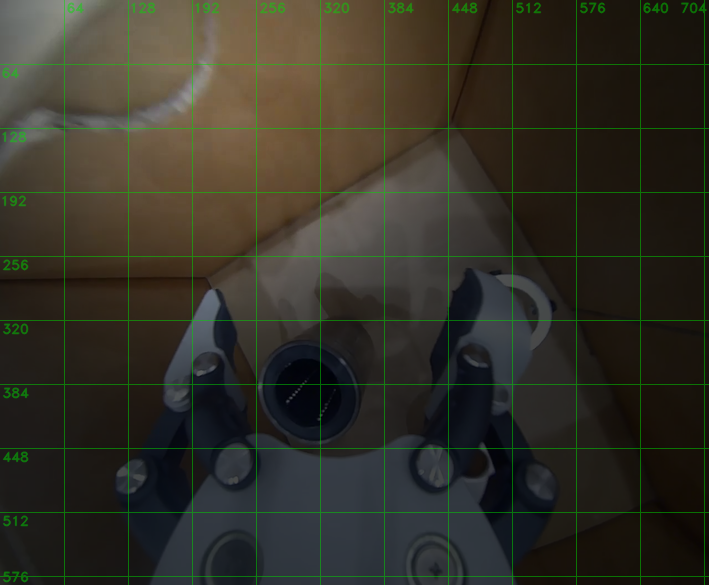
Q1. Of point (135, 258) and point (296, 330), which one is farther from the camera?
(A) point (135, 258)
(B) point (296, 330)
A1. B

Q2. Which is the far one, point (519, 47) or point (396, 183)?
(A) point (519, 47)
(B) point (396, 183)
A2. B

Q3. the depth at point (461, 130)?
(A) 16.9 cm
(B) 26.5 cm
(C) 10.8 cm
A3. A

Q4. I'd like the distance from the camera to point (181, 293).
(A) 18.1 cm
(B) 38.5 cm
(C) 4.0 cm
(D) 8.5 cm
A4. A

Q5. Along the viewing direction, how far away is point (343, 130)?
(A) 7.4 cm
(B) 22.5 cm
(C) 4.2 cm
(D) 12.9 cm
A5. D

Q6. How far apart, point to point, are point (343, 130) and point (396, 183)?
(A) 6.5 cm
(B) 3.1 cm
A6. A

